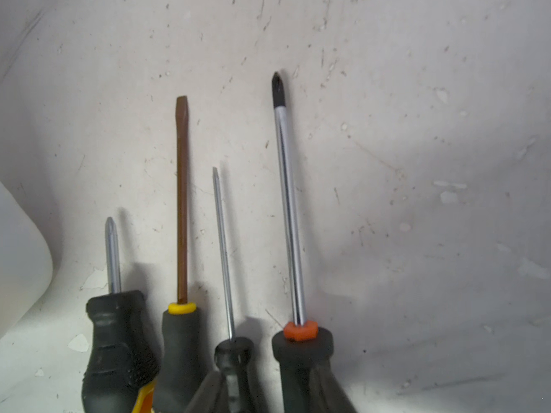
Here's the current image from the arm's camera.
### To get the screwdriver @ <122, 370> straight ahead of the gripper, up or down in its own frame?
down

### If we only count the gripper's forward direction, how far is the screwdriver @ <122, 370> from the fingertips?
1.1 inches

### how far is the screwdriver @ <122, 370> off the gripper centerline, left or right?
2.7 inches to the left

